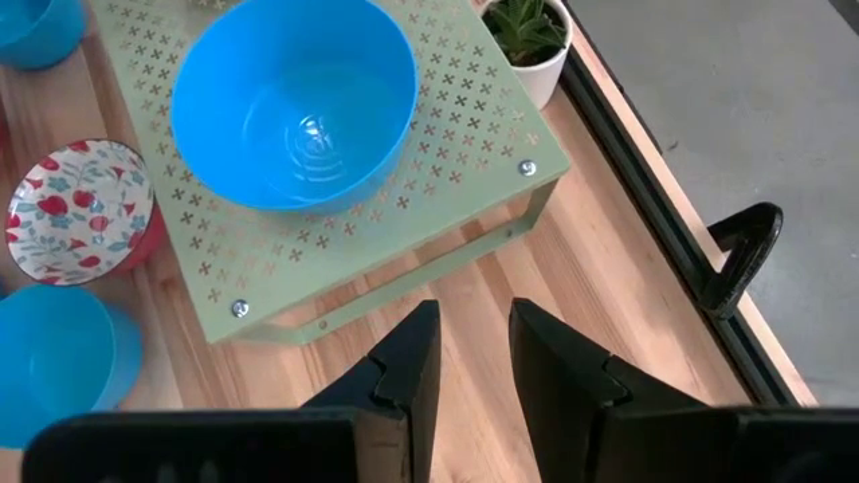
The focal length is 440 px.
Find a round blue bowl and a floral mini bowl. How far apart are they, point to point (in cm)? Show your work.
Round blue bowl: at (70, 340), depth ~ 36.4 cm
Floral mini bowl: at (82, 216), depth ~ 37.9 cm
Gap in the image plane ~ 10.5 cm
Depth gap = 37.9 - 36.4 = 1.5 cm
Straight-line distance = sqrt(gap in the image plane**2 + depth gap**2) = sqrt(10.5**2 + 1.5**2) = 10.6 cm
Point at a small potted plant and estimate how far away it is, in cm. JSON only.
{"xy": [529, 24], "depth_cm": 32.3}
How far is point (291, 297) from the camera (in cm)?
23.0
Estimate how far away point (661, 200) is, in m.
0.357
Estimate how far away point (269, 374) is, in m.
0.357
